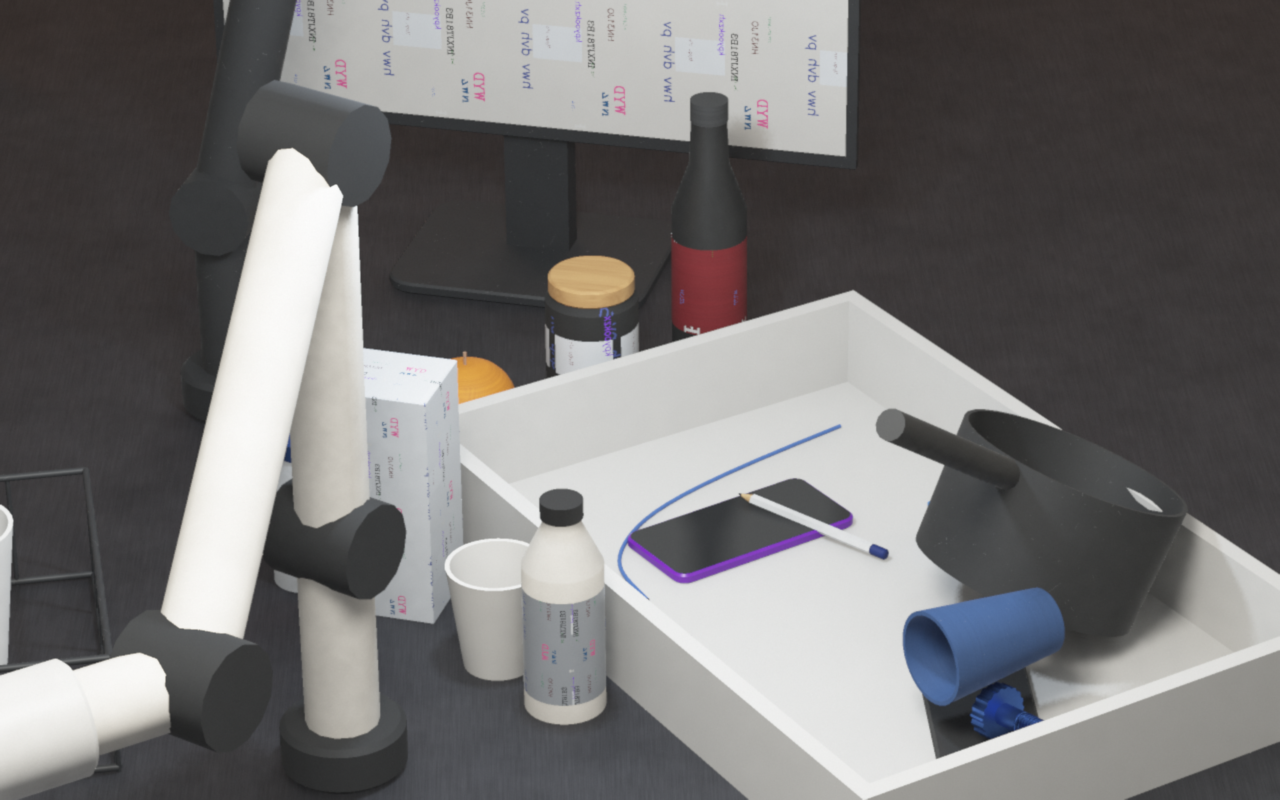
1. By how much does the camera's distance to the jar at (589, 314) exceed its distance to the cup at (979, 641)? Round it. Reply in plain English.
by 0.4 m
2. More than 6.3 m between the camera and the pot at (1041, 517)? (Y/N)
N
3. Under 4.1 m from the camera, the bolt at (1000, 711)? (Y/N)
Y
